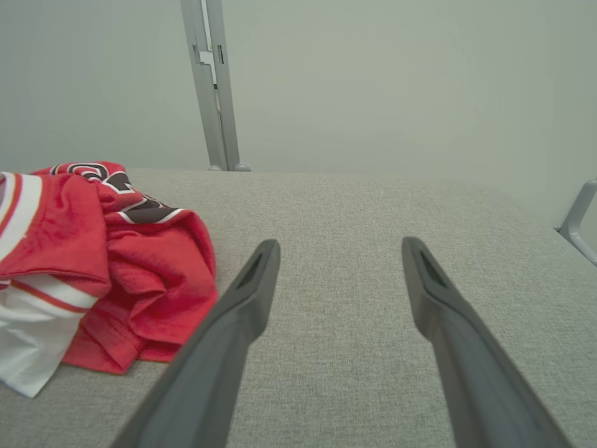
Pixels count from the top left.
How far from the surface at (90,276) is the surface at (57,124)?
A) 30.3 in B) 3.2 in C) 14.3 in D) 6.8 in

A

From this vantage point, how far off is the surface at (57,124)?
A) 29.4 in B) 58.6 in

A

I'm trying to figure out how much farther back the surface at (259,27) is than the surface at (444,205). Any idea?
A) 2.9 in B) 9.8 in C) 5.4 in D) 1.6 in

B

